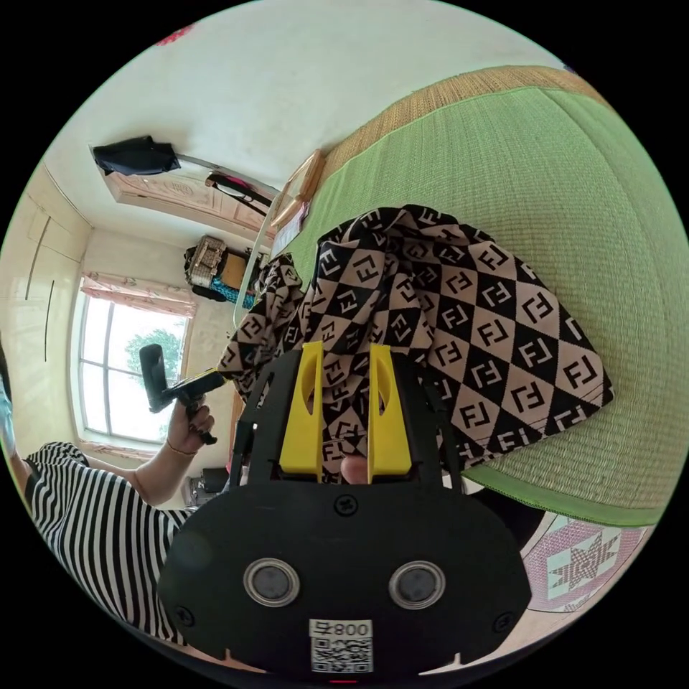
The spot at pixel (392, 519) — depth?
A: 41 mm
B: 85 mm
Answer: A
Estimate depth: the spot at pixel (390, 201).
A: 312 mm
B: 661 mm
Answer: A
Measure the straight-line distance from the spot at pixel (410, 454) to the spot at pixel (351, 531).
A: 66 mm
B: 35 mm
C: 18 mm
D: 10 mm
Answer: B
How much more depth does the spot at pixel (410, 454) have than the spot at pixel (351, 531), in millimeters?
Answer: 26 mm
